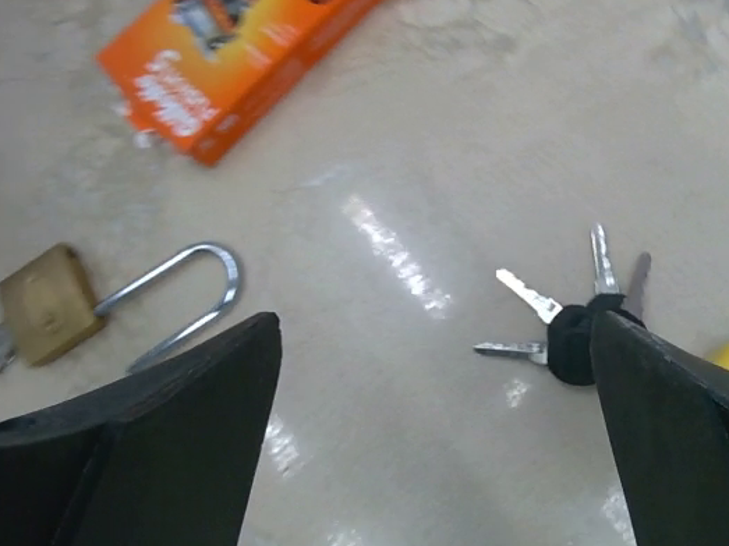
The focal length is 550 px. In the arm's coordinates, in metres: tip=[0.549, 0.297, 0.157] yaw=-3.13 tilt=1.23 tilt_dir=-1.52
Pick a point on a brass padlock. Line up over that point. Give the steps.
Brass padlock: pixel (52, 312)
Spot straight below the gripper: (467, 382)
Offset right in the picture ≈ -0.228 m
Offset up in the picture ≈ 0.039 m
Picture right, in the arm's axes = (cos(yaw), sin(yaw)) = (cos(-3.13), sin(-3.13)) = (-1.000, -0.012)
Picture up, in the arm's axes = (-sin(yaw), cos(yaw)) = (0.012, -1.000)
Move = offset right * picture right + offset up * picture up = -0.228 * (-1.000, -0.012) + 0.039 * (0.012, -1.000) = (0.228, -0.036) m
Goal = tip + move = (0.549, 0.297) + (0.228, -0.036) = (0.777, 0.261) m
Distance to move = sqrt(0.228^2 + (-0.036)^2) = 0.231 m
Lined up already (within 0.02 m)? 0.231 >= 0.02, so no
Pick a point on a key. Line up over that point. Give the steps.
Key: pixel (547, 308)
Spot straight below the gripper: (467, 382)
Offset right in the picture ≈ 0.040 m
Offset up in the picture ≈ 0.034 m
Picture right, in the arm's axes = (cos(yaw), sin(yaw)) = (cos(-3.13), sin(-3.13)) = (-1.000, -0.012)
Picture up, in the arm's axes = (-sin(yaw), cos(yaw)) = (0.012, -1.000)
Move = offset right * picture right + offset up * picture up = 0.040 * (-1.000, -0.012) + 0.034 * (0.012, -1.000) = (-0.040, -0.034) m
Goal = tip + move = (0.549, 0.297) + (-0.040, -0.034) = (0.509, 0.263) m
Distance to move = sqrt((-0.040)^2 + (-0.034)^2) = 0.052 m
Lined up already (within 0.02 m)? 0.052 >= 0.02, so no
